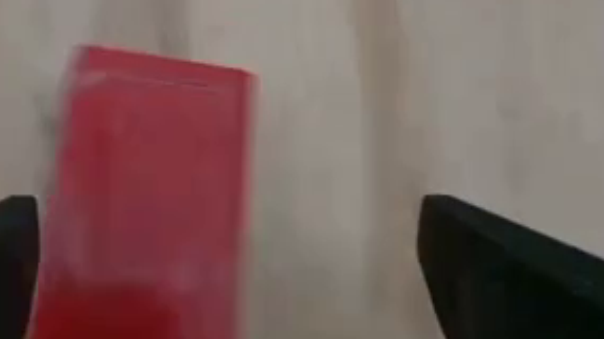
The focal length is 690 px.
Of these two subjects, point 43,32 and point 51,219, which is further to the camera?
point 43,32

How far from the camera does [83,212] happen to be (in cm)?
10.9

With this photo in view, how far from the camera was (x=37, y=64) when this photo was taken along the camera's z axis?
13.0 centimetres

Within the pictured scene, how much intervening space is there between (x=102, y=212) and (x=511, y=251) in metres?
0.060

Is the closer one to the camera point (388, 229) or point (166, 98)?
point (166, 98)

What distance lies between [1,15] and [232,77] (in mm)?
51

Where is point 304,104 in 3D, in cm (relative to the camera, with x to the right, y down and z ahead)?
(0.0, -1.4, 14.6)

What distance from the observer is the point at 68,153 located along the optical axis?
0.111 meters

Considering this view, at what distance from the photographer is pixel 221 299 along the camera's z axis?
0.372 ft

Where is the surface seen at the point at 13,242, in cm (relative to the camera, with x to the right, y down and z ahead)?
(-3.9, 1.0, 8.9)

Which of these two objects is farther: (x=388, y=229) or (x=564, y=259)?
(x=388, y=229)

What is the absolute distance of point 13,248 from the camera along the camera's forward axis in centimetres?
8.9

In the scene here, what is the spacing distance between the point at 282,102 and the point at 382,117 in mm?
22

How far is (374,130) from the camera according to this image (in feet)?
0.489

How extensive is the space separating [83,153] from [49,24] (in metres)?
0.038

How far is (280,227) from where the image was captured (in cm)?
13.7

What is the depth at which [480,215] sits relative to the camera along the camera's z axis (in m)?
0.105

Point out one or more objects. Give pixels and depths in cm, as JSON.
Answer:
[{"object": "red block", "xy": [140, 229], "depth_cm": 11.1}]
